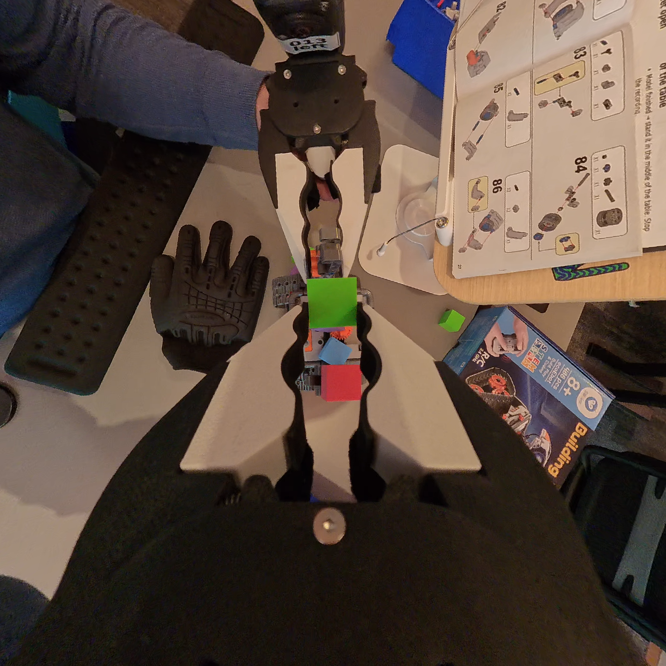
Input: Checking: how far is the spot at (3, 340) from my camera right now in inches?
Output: 14.3 inches.
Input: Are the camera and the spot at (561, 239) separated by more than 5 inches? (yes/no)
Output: Yes.
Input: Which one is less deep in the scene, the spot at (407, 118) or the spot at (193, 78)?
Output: The spot at (193, 78).
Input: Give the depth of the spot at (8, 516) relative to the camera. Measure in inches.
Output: 13.9 inches.
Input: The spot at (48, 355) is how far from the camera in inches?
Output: 13.8 inches.
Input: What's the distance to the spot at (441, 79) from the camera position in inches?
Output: 17.8 inches.
